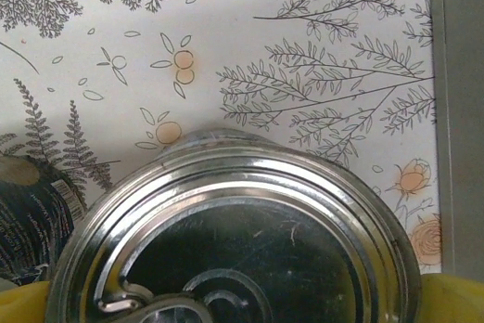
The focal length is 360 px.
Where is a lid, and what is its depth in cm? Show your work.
Pixel: (273, 248)
Endpoints: (59, 263), (415, 263)
Size in the image = 415 − 59 = 356 px
True size ≈ 8.5 cm
Depth = focal length × true size / size in the image = 360 × 8.5 / 356 = 8.6 cm
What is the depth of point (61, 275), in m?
0.082
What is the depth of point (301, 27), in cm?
18.2
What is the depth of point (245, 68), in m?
0.182
